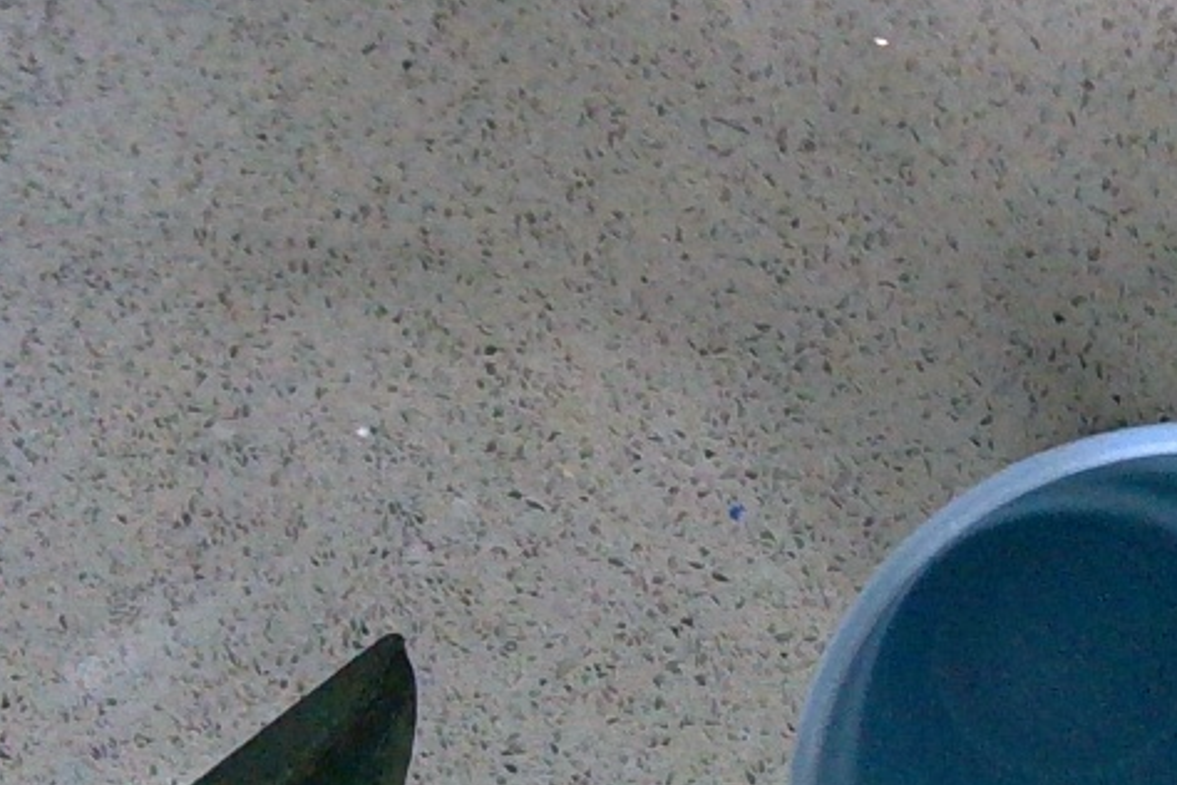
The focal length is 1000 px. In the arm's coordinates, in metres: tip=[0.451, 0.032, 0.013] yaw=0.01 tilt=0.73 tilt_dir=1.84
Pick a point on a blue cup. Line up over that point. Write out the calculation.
Blue cup: at (1121, 594)
Spot straight below the gripper: (805, 670)
Gap right in the picture ≈ 0.048 m
Gap up in the picture ≈ 0.014 m
Picture right, in the arm's axes = (cos(yaw), sin(yaw)) = (cos(0.01), sin(0.01)) = (1.000, 0.010)
Picture up, in the arm's axes = (-sin(yaw), cos(yaw)) = (-0.010, 1.000)
Move = gap right × picture right + gap up × picture up = 0.048 × (1.000, 0.010) + 0.014 × (-0.010, 1.000) = (0.048, 0.014) m
New position = tip + move = (0.451, 0.032) + (0.048, 0.014) = (0.499, 0.046) m
Distance to move = √(0.048² + 0.014²) = 0.050 m
Lined up before the move (within 0.02 m)? 0.050 ≥ 0.02, so no
